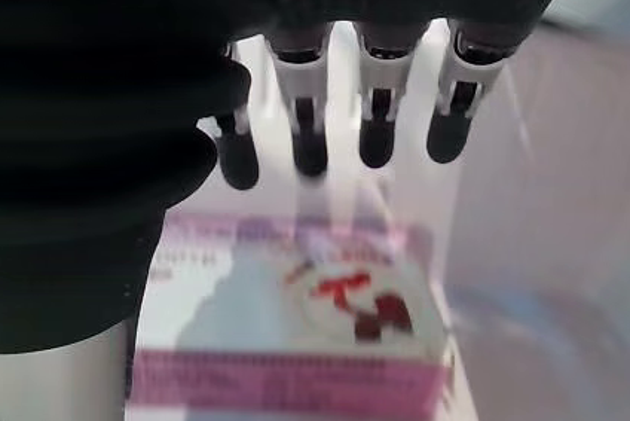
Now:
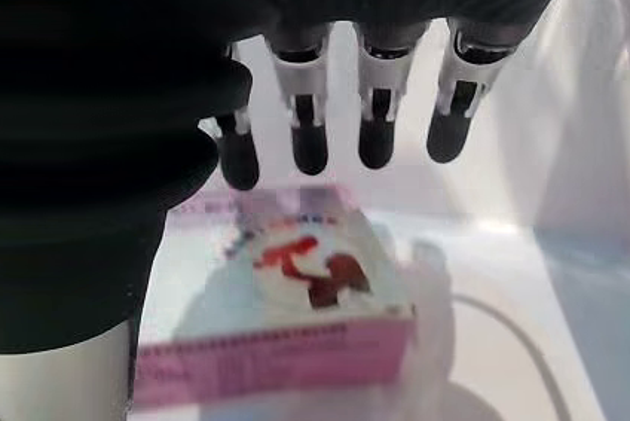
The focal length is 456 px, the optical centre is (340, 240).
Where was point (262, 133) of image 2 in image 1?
hidden
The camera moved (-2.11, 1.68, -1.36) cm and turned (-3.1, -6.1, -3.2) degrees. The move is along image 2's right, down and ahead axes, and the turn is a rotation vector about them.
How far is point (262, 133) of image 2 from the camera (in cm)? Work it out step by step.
Same point in image 1: hidden, so can't triangulate
Depth ≈ 21.8 cm
